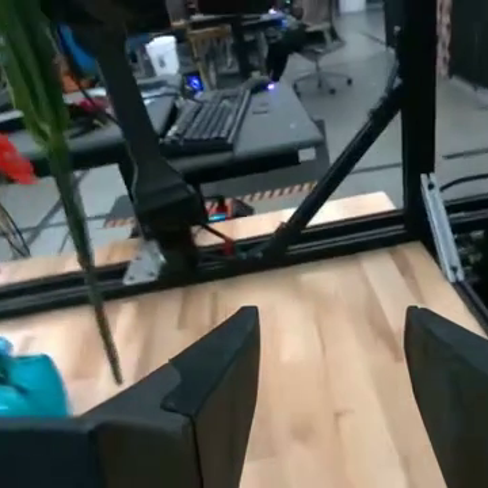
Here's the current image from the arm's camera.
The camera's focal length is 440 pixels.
From where the picture was taken, the vase is about 41 cm away.
In my own camera frame, to point at the vase I have to go down.
In this image, the vase sits on the gripper's left.
